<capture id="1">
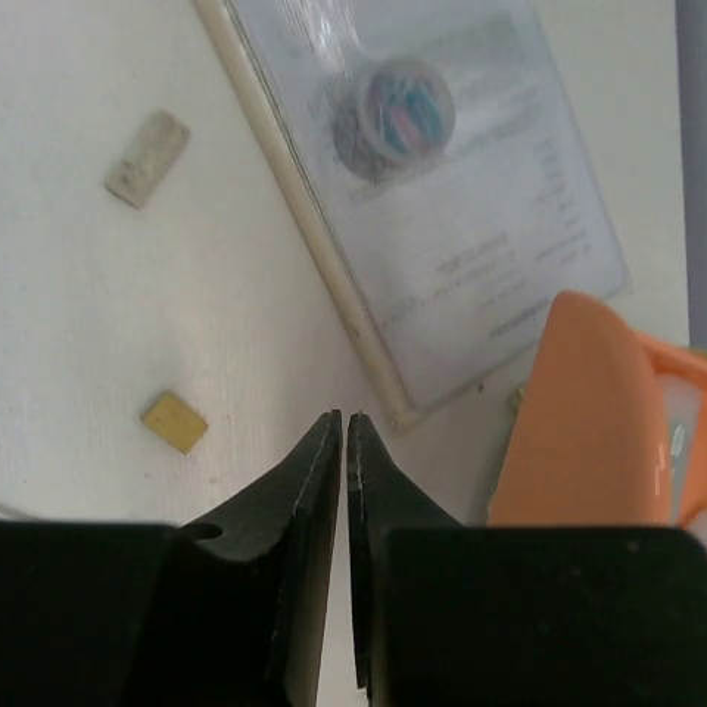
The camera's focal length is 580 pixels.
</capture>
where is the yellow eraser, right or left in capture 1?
left
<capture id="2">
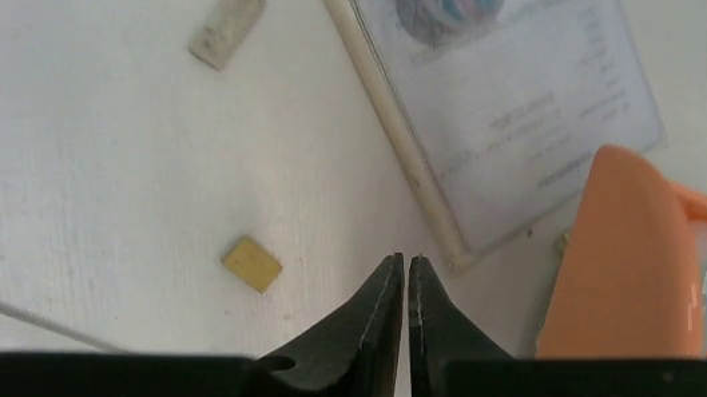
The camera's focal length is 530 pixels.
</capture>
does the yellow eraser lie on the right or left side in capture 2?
left
